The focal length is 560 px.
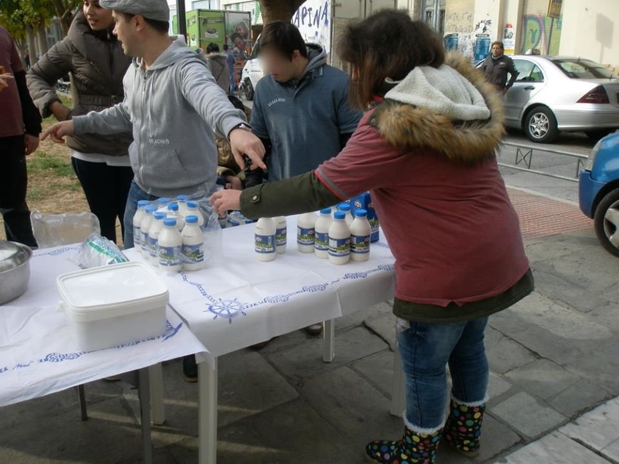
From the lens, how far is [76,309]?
154 cm

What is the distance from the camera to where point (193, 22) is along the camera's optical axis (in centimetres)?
2317

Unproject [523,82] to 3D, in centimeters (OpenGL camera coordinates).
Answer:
(425, 297, -1112)

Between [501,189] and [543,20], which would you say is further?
[543,20]

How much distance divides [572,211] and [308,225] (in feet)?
16.1

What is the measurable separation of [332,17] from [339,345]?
1298 centimetres

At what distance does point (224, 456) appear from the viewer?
8.05 feet

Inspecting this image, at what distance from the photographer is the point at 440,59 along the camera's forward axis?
192 cm

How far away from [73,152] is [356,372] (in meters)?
2.17

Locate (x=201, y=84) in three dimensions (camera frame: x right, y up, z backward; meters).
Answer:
(-0.47, 0.64, -2.42)

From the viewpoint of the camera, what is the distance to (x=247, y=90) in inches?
659

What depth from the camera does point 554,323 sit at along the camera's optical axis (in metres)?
3.71

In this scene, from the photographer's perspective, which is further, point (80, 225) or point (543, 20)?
point (543, 20)

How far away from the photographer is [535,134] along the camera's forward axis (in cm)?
1080

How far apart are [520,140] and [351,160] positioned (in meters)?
10.2

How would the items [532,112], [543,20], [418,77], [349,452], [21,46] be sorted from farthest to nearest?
1. [21,46]
2. [543,20]
3. [532,112]
4. [349,452]
5. [418,77]

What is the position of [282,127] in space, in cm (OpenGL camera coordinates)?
(-16, 62, -334)

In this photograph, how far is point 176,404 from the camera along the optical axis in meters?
2.81

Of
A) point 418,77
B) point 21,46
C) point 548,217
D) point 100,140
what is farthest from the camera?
point 21,46

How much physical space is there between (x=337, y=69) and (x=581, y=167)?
6149mm

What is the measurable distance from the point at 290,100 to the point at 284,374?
1573mm

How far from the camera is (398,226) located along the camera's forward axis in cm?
197

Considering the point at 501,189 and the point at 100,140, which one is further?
the point at 100,140
